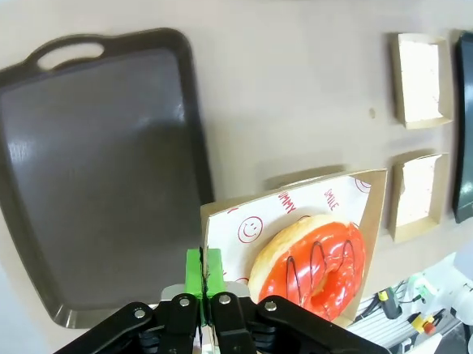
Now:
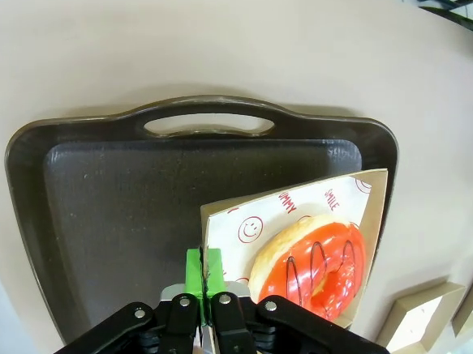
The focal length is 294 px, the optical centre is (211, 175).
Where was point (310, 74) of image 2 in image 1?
[127, 16]
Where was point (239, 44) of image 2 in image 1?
[83, 12]
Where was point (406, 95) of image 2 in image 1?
[209, 10]
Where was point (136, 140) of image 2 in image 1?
[38, 75]
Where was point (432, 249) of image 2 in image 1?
[300, 133]
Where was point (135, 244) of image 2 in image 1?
[43, 142]
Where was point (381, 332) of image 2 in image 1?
hidden
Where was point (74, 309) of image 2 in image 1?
[14, 206]
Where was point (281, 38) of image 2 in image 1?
[106, 2]
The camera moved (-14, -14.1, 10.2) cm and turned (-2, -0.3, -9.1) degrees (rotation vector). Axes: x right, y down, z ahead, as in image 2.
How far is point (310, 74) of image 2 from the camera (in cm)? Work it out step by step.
In image 1: (127, 16)
Lens distortion: too large to triangulate
Depth ≈ 20.2 cm
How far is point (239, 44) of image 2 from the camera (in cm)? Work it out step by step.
In image 1: (83, 12)
Lens distortion: too large to triangulate
Depth ≈ 19.0 cm
